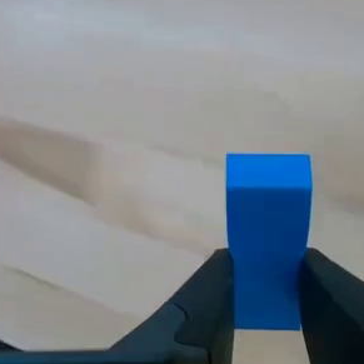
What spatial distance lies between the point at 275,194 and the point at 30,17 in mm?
165

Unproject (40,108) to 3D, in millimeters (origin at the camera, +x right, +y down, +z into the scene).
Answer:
(-68, -36, 209)

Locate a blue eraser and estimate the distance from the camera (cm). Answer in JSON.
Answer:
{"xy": [268, 237], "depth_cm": 9.8}

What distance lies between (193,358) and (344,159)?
0.117 meters

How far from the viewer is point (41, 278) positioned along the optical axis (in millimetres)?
228

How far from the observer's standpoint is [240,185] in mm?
92

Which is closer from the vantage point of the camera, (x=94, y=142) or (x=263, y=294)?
(x=263, y=294)

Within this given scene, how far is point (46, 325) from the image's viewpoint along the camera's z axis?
233 millimetres

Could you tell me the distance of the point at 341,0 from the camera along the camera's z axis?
139 millimetres

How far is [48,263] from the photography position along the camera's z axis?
0.736 feet

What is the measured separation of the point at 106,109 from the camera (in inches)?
7.54

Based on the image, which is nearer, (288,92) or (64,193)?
(288,92)

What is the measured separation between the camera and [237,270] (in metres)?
0.103

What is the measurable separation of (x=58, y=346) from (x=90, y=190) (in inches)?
3.74

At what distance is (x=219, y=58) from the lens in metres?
0.163

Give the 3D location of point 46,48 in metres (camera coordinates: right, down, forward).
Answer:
(-0.062, -0.063, 0.201)

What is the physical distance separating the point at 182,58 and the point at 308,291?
11.5cm

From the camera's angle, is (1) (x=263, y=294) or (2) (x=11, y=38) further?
(2) (x=11, y=38)
